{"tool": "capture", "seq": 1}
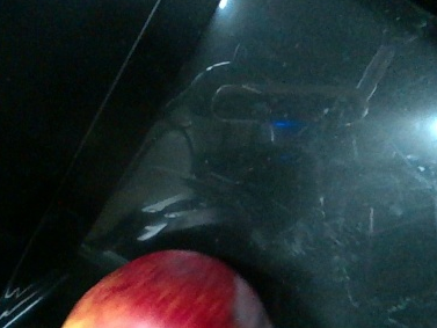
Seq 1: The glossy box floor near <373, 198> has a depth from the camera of 16.3cm.
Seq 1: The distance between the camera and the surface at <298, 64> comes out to 16.2cm.
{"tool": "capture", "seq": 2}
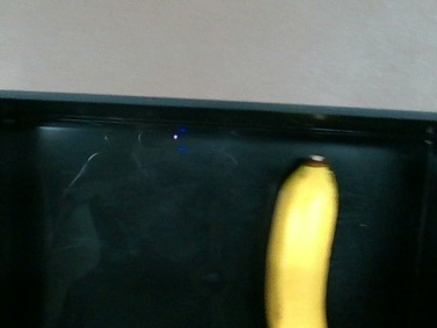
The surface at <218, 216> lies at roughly 31.9cm from the camera.
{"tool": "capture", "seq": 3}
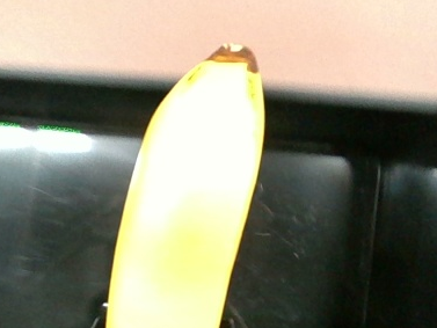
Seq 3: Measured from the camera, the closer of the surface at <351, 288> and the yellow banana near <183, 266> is the yellow banana near <183, 266>.
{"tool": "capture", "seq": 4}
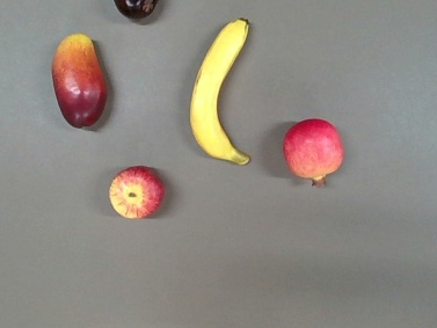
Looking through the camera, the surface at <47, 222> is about 63.7cm away.
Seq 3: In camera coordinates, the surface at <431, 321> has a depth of 19.3cm.
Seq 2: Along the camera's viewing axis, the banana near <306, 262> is 28.0cm out.
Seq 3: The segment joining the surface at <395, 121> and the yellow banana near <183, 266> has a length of 12.2cm.
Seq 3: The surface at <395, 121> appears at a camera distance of 19.5cm.
